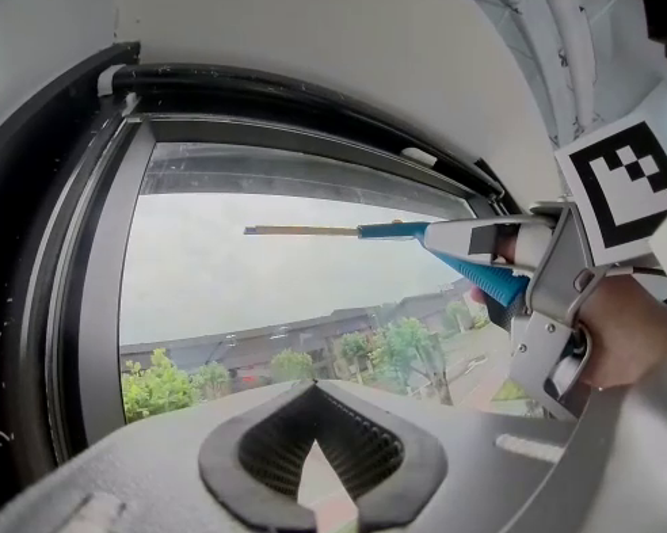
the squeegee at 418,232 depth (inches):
8.0
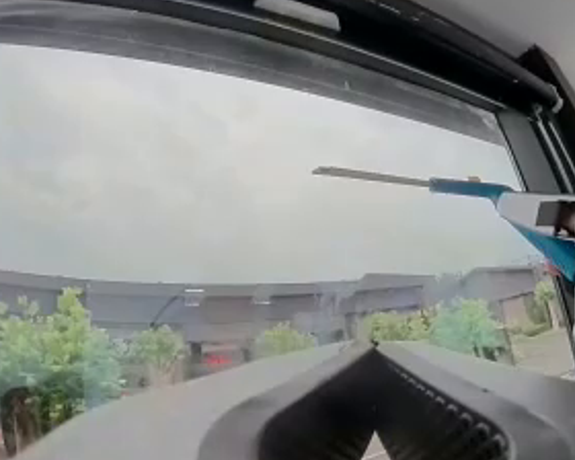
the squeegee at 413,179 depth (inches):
13.3
